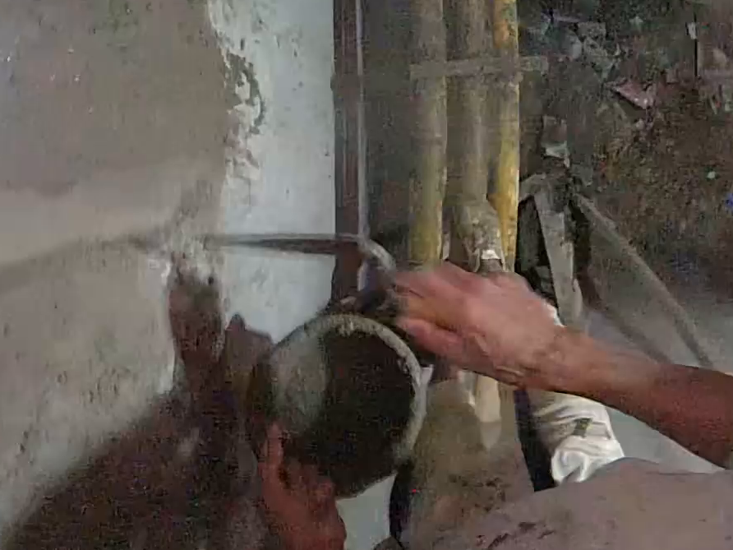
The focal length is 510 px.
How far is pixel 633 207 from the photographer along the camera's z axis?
2.75 meters

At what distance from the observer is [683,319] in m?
1.71

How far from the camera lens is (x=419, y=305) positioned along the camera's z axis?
40.9cm

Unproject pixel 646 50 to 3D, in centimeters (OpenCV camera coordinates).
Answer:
(175.5, -130.6, 252.0)

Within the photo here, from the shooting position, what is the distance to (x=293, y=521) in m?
0.77

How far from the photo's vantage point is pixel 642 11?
248.3 cm

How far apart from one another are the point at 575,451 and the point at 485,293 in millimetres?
268

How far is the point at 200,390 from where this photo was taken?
2.254ft

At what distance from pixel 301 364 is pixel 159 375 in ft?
0.66

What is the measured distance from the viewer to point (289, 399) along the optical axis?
0.72m

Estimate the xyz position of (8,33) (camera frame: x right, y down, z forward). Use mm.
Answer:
(-248, -167, 258)

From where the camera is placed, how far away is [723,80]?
2545 millimetres

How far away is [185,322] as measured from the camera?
643 millimetres

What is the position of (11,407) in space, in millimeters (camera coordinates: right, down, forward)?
(-273, 111, 316)
